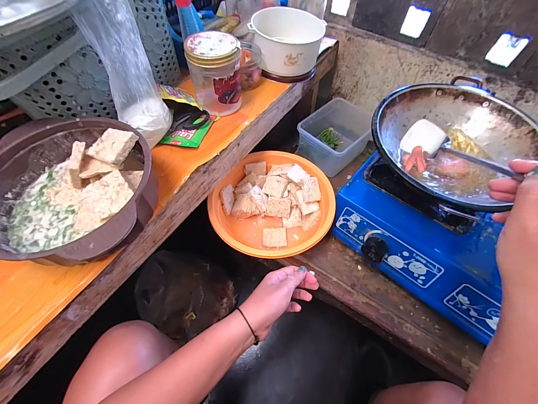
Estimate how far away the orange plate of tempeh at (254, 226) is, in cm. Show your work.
Edge pixels: (207, 204), (335, 204)
True size: about 29.6 cm
Apparent size = 335 - 207 = 128 px
Focal length: about 240 px
Depth = focal length * true size / apparent size = 240 * 29.6 / 128 = 55.5 cm
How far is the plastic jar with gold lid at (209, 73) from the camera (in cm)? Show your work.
Edge pixels: (212, 30), (214, 115)
True size: about 15.2 cm
Apparent size = sqrt((214 - 212)^2 + (115 - 30)^2) = 85 px
Depth = focal length * true size / apparent size = 240 * 15.2 / 85 = 42.9 cm
